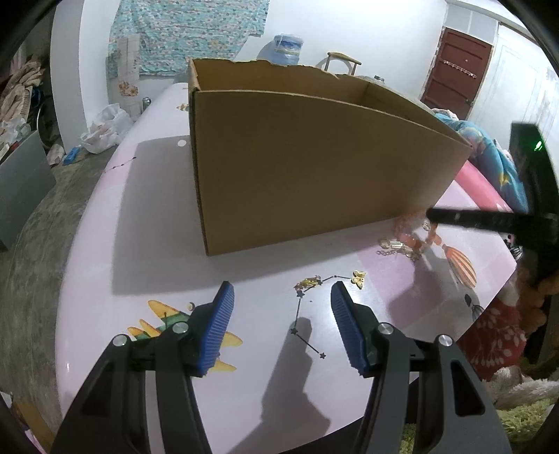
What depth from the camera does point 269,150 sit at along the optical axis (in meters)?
0.097

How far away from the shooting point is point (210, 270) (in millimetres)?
143

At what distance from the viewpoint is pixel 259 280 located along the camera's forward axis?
14.6cm

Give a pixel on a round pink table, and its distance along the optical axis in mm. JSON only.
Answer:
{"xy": [147, 223], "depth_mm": 157}

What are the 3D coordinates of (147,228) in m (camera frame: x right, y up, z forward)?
(-0.110, 0.005, 0.154)

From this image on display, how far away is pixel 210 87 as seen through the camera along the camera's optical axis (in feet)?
0.721

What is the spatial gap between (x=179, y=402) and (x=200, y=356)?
23 mm

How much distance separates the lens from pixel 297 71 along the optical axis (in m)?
0.243

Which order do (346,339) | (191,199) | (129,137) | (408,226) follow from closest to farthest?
1. (346,339)
2. (191,199)
3. (408,226)
4. (129,137)

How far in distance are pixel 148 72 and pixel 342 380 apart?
6.984ft

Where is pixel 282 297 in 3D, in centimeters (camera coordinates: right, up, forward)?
(0.2, -4.2, 14.0)

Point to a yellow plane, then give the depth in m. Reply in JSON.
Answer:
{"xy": [164, 321], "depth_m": 0.113}

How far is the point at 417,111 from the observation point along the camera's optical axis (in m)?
0.226

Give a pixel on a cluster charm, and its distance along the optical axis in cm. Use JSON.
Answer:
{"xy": [307, 283], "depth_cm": 15.1}

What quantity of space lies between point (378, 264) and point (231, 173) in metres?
0.142

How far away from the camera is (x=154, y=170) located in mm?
202

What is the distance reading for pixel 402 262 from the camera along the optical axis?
0.584ft

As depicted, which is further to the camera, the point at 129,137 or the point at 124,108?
the point at 124,108

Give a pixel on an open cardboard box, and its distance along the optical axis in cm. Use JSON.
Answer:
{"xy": [314, 153], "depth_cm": 10.7}

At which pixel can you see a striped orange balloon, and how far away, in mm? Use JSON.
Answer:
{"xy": [461, 265], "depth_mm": 191}

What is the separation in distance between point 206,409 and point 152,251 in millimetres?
117

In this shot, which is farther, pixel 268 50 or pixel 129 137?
pixel 268 50
